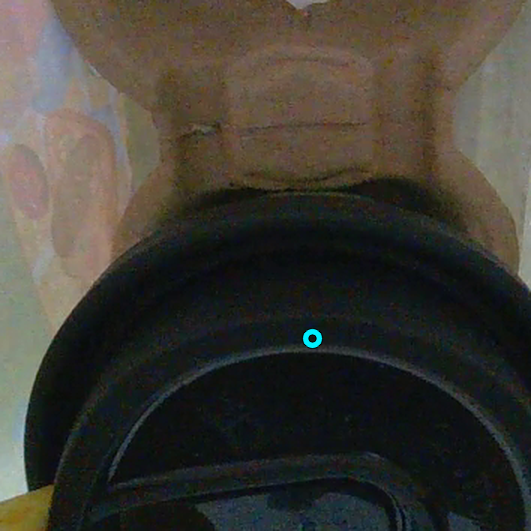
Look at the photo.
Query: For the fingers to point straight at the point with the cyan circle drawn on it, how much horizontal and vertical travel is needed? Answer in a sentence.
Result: The planar move that aligns the end effector with the point with the cyan circle drawn on it is 1 mm left and 39 mm up.
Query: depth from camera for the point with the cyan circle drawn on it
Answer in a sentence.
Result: The depth at the point with the cyan circle drawn on it is 66 mm.
